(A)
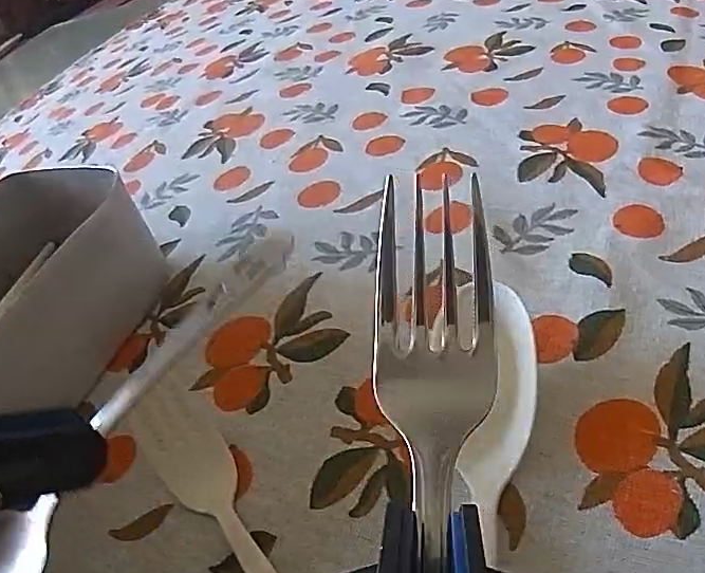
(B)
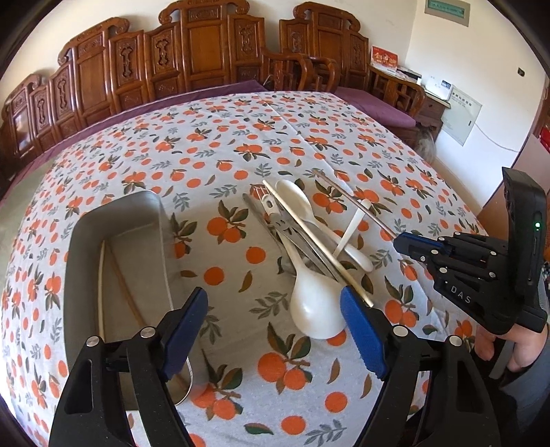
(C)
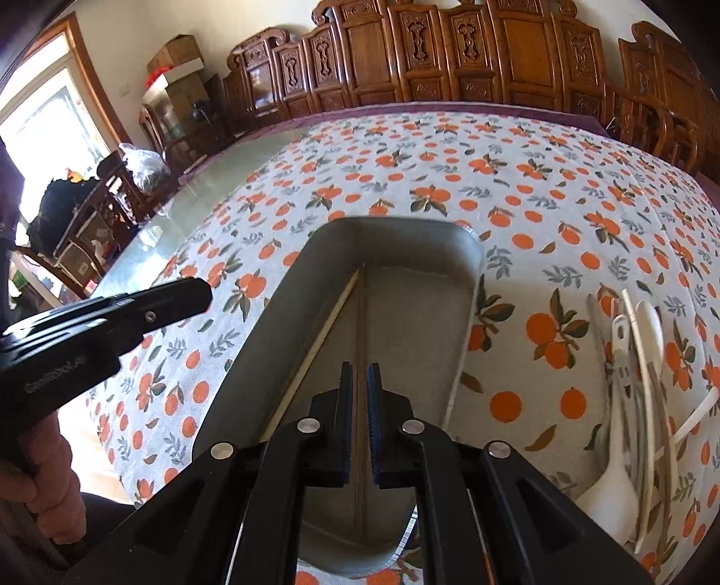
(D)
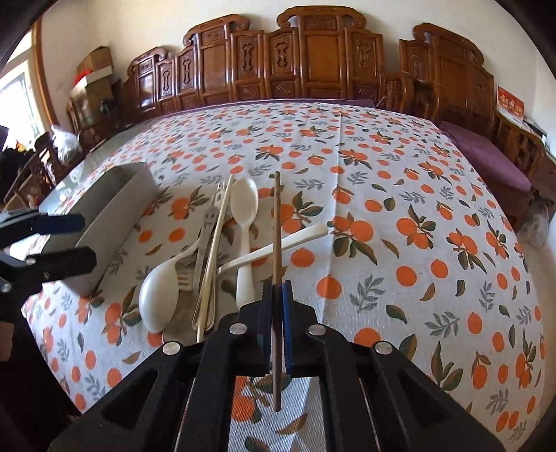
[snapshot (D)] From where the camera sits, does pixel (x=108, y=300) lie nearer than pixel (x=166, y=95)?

yes

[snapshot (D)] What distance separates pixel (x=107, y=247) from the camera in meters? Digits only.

0.198

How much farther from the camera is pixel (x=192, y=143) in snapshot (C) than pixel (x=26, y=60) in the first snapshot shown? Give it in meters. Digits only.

0.434

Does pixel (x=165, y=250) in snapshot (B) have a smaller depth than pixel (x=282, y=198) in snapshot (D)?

yes

